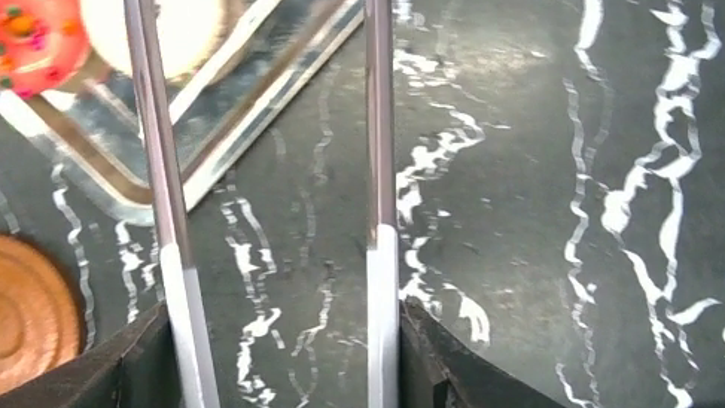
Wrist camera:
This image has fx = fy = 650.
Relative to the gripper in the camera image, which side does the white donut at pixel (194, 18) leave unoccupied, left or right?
Right.
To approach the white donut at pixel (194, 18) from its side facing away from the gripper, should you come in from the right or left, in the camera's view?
Left.
